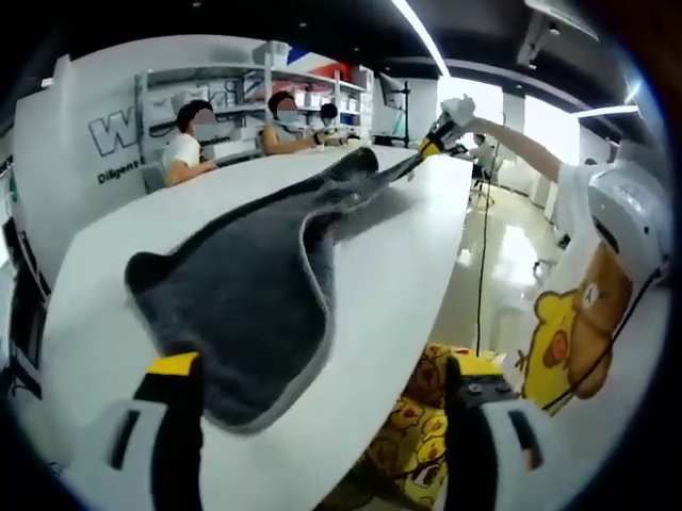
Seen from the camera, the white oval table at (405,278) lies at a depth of 27.3 cm.
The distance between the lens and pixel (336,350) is 18.7 cm.
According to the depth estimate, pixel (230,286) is 24.7 cm from the camera.
